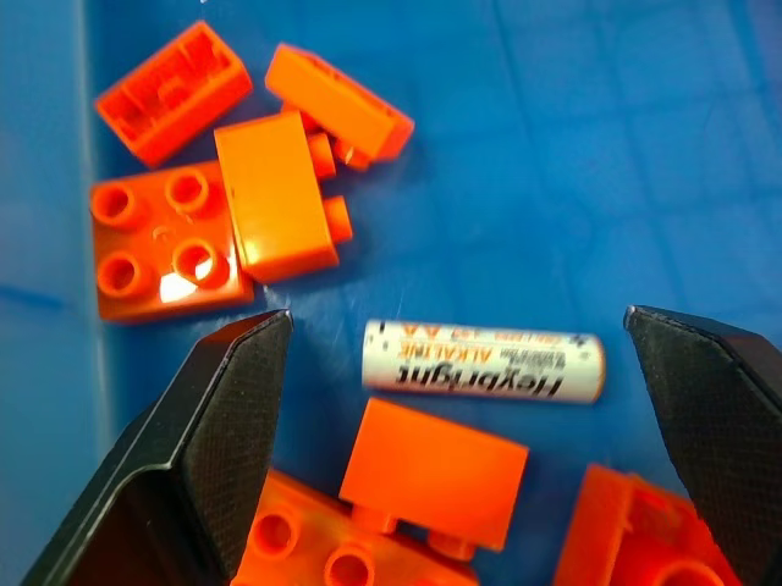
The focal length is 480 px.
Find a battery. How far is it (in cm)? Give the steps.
Location: (408, 357)
Opposite edges: (364, 354), (605, 370)
Size in the image = sqrt((605 - 364)^2 + (370 - 354)^2) = 242 px
Real size: about 5.3 cm
Distance = focal length * real size / size in the image = 480 * 5.3 / 242 = 10.5 cm
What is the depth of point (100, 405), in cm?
10.2
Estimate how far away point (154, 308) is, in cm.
10.0
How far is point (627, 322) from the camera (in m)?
0.10
